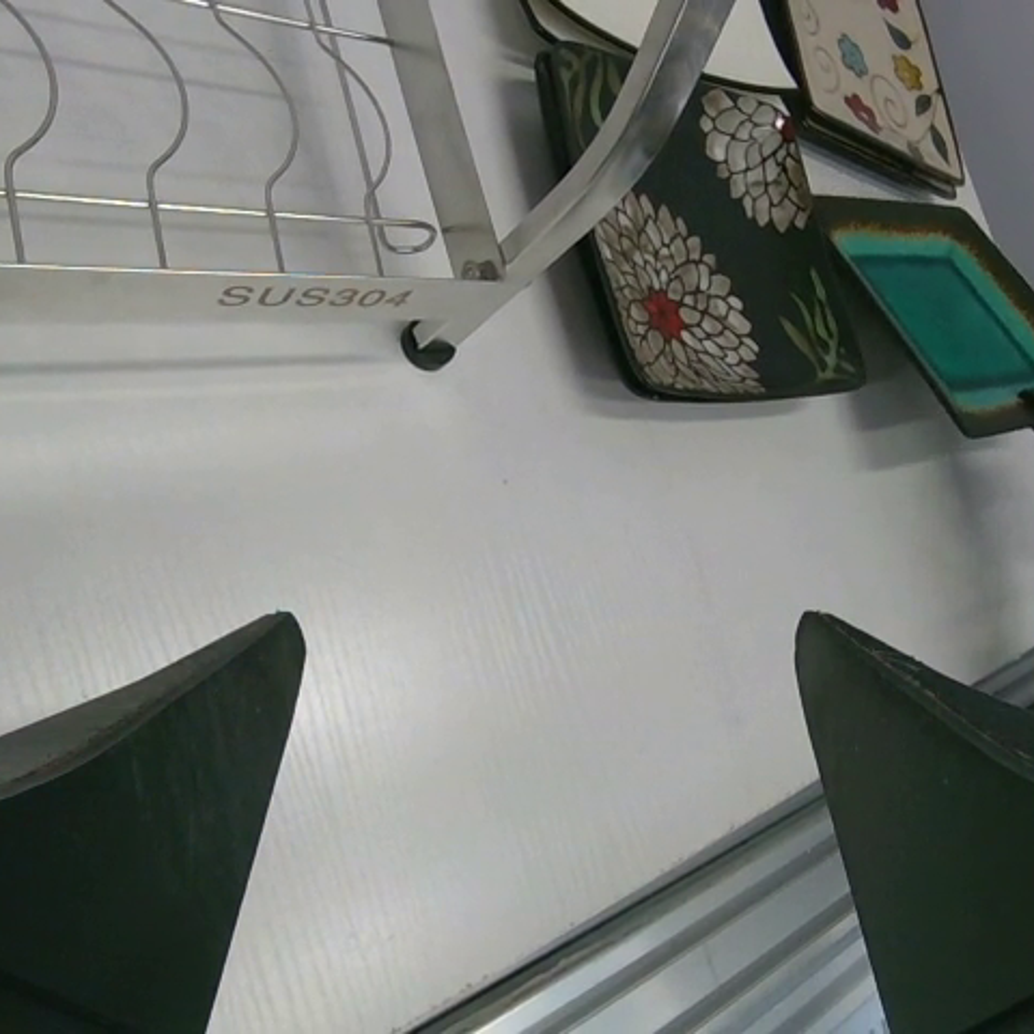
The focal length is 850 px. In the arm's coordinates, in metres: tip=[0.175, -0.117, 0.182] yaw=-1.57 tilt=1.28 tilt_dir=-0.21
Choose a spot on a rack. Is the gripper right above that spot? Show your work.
Rack: at (20, 199)
Going straight down, the gripper lands at: (255, 716)
Offset right in the picture ≈ -0.100 m
Offset up in the picture ≈ 0.164 m
Picture right, in the arm's axes = (cos(yaw), sin(yaw)) = (cos(-1.57), sin(-1.57)) = (0.001, -1.000)
Picture up, in the arm's axes = (-sin(yaw), cos(yaw)) = (1.000, 0.001)
Move = offset right × picture right + offset up × picture up = -0.100 × (0.001, -1.000) + 0.164 × (1.000, 0.001) = (0.164, 0.100) m
New position = tip + move = (0.175, -0.117) + (0.164, 0.100) = (0.339, -0.017) m
Length of the move = √(0.164² + 0.100²) = 0.192 m
Lined up (within 0.02 m)? 0.192 ≥ 0.02, so no
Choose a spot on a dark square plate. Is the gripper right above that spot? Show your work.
Dark square plate: at (709, 268)
Going straight down, the gripper lands at: (255, 716)
Offset right in the picture ≈ 0.215 m
Offset up in the picture ≈ 0.257 m
Picture right, in the arm's axes = (cos(yaw), sin(yaw)) = (cos(-1.57), sin(-1.57)) = (0.001, -1.000)
Picture up, in the arm's axes = (-sin(yaw), cos(yaw)) = (1.000, 0.001)
Move = offset right × picture right + offset up × picture up = 0.215 × (0.001, -1.000) + 0.257 × (1.000, 0.001) = (0.257, -0.215) m
New position = tip + move = (0.175, -0.117) + (0.257, -0.215) = (0.432, -0.332) m
Length of the move = √(0.257² + (-0.215)²) = 0.335 m
Lined up (within 0.02 m)? 0.335 ≥ 0.02, so no
